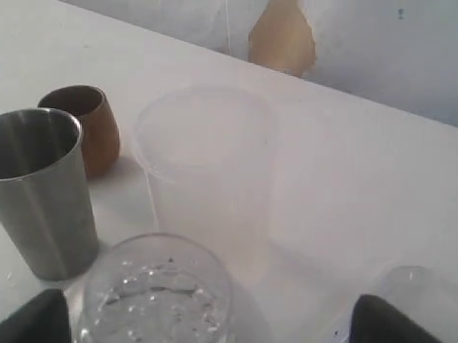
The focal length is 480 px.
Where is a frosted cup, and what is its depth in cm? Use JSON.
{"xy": [194, 184], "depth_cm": 30.2}
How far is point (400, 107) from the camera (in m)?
0.59
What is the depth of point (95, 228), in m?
0.41
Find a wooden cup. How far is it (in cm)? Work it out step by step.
Location: (84, 101)
Opposite edges: (63, 88), (113, 161)
Size in the image = sqrt((113 - 63)^2 + (161 - 88)^2) = 88 px
Real size ≈ 8.8 cm
Distance from the camera = focal length * real size / size in the image = 480 * 8.8 / 88 = 48.0 cm
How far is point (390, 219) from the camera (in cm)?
43.1
